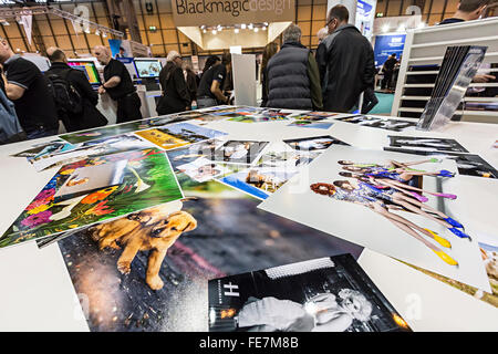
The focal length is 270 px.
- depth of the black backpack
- The black backpack sits about 2.45 metres away.
